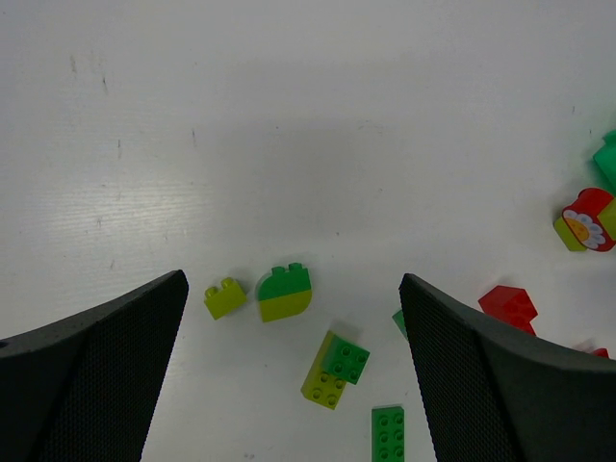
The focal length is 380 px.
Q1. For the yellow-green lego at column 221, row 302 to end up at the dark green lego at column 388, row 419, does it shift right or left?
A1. right

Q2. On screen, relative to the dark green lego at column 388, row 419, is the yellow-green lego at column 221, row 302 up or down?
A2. up

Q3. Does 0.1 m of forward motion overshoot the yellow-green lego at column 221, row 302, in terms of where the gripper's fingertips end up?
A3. yes

